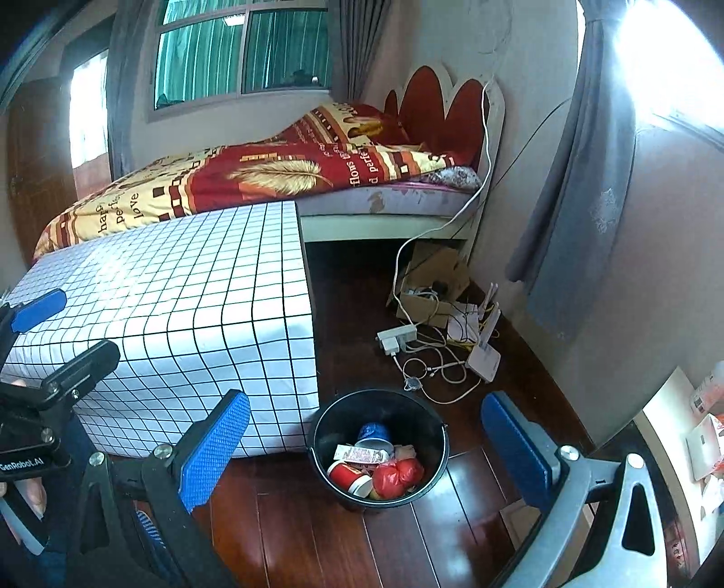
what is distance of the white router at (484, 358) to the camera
87.7 cm
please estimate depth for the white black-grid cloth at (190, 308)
36.4 cm
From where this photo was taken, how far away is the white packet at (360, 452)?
52.5 cm
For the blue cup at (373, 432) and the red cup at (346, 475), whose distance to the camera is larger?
The blue cup
